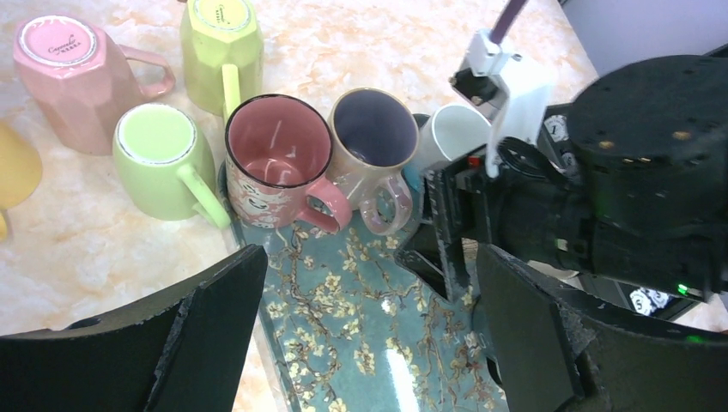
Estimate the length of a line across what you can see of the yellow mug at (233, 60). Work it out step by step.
Physical size ~ 7.6 cm
Edge pixels: (183, 60), (263, 60)
Size in the image = 263 - 183 = 80 px
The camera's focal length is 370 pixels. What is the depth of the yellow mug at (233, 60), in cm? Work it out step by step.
Distance = focal length * physical size / size in the image = 370 * 7.6 / 80 = 35.1 cm
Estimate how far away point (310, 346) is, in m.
0.368
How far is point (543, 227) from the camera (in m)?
0.213
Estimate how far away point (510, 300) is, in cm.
11.4
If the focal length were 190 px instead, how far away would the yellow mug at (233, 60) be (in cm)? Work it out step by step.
Distance = focal length * physical size / size in the image = 190 * 7.6 / 80 = 18.1 cm
